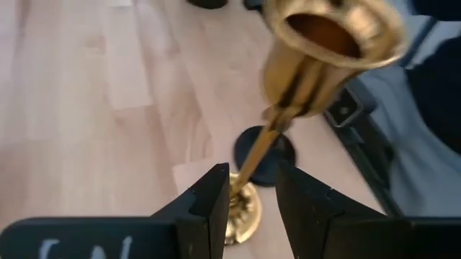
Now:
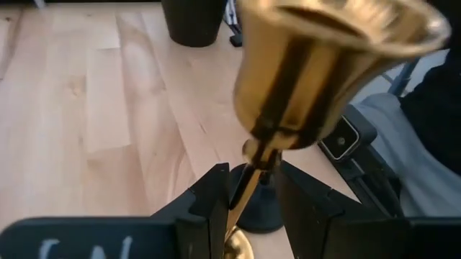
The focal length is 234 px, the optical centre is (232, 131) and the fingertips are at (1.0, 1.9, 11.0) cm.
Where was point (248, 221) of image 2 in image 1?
[258, 176]
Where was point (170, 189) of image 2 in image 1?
[188, 148]
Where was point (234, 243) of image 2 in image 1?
[245, 193]
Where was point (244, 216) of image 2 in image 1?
[256, 170]
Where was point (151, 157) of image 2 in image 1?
[170, 118]
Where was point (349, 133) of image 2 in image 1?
[351, 104]
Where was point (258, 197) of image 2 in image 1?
[267, 156]
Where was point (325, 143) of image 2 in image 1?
[330, 111]
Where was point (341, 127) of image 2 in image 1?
[345, 98]
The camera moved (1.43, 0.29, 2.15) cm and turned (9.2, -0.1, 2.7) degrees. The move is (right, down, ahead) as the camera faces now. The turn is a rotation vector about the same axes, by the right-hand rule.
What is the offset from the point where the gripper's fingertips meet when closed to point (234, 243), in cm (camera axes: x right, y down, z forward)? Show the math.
In image 1: (245, 193)
Lens distortion: small
Without the rotation = (245, 193) rotated by (-9.2, 0.1, -2.7) degrees = (250, 235)
Shift in x = 250 - 234 = 16 px
Pixels from centre = 250 - 232 = 18 px
Depth = (focal length * move right - pixels from centre * move ahead) / shift = (234 * 1.43 - 18 * 2.15) / 16 = (334.62 - 38.7) / 16 = 295.92 / 16 = 18.5 cm
Right of the camera = (x - centre x) * depth / focal length = (234 - 232) * 18.5 / 234 = 0.2 cm
Down from the camera = (y - centre y) * depth / focal length = (243 - 131) * 18.5 / 234 = 8.9 cm
From the fingertips = (right, down, depth) - fingertips = (0.2, 8.9, 18.5) - (1.0, 1.9, 11.0) = (-0.8, 7.0, 7.5) cm
Would the fingertips close on that exact spot? no
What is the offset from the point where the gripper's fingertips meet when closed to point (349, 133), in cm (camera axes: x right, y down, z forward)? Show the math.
In image 1: (351, 104)
Lens distortion: small
Without the rotation = (351, 104) rotated by (-9.2, 0.1, -2.7) degrees = (350, 136)
Shift in y = 136 - 133 = 3 px, too small to triangulate
Depth by eye ~ 23.3 cm
Right of the camera ~ 11.8 cm
Down from the camera ~ 0.2 cm
From the fingertips = (right, down, depth) - fingertips = (11.8, 0.2, 23.3) - (1.0, 1.9, 11.0) = (10.8, -1.7, 12.3) cm
Would the fingertips close on that exact spot? no
